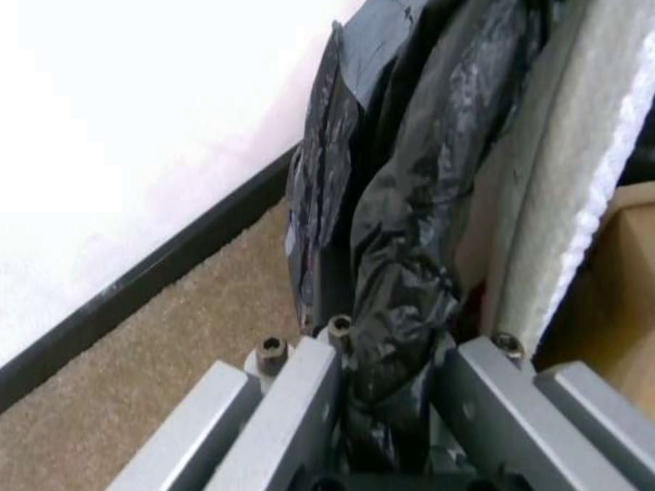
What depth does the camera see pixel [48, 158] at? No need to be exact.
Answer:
Roughly 24 cm.
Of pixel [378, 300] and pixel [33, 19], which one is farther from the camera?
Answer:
Pixel [33, 19], by depth.
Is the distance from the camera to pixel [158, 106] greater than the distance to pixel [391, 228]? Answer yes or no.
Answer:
Yes
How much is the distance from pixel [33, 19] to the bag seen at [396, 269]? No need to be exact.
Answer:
Around 22 cm, point to point.
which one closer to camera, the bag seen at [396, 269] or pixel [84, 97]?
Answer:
The bag seen at [396, 269] sits closer.
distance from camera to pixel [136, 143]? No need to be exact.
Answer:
Somewhere near 28 cm.
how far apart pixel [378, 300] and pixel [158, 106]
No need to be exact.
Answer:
Roughly 25 cm.
